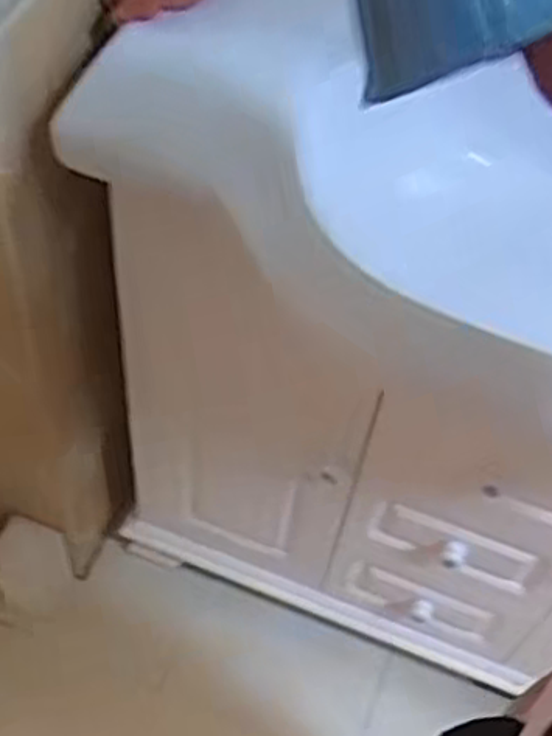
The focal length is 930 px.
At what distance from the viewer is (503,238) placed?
3.095 ft

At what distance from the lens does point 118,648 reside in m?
1.382

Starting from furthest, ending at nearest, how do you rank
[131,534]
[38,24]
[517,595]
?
[131,534], [517,595], [38,24]

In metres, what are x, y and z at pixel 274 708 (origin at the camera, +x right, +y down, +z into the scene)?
(0.000, 0.516, 1.347)

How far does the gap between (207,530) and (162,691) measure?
0.892 ft

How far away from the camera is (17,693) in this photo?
130.6 centimetres

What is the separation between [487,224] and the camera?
36.87 inches

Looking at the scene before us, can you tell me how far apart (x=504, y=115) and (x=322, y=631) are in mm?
796

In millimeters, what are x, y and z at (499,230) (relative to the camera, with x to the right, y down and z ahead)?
(212, -126, 939)

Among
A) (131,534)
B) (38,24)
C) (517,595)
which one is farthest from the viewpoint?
(131,534)

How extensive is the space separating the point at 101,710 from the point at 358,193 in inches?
34.16

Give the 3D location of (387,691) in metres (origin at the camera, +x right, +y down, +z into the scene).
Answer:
(0.168, 0.481, 1.335)

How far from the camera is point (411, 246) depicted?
92.1 cm

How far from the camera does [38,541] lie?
4.477 ft

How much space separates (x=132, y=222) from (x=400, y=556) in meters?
0.562

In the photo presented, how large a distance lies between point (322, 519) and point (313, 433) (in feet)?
1.029

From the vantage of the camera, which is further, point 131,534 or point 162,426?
point 131,534

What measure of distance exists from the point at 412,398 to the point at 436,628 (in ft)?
1.575

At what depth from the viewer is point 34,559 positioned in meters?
1.365

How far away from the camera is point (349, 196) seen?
0.899 meters

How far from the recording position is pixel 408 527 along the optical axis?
1.121 metres

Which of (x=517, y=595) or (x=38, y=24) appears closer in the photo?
(x=38, y=24)
